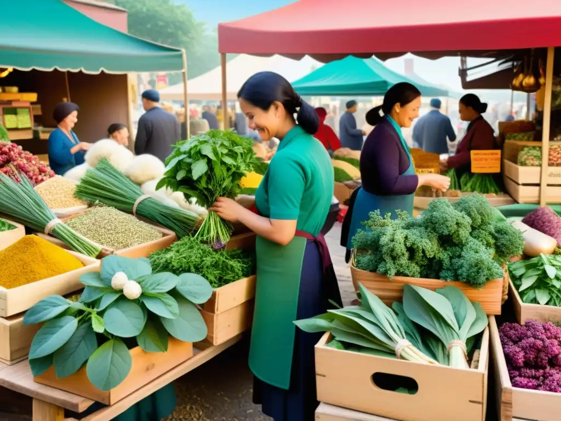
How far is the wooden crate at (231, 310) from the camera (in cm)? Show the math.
Endpoints: (254, 275), (211, 344)
Physical span ≈ 31.8 cm
Span in the image = √((254 − 211)² + (344 − 275)²) = 81 px
Focal length ≈ 530 px
Depth = focal length × physical span / span in the image = 530 × 31.8 / 81 = 208.1 cm
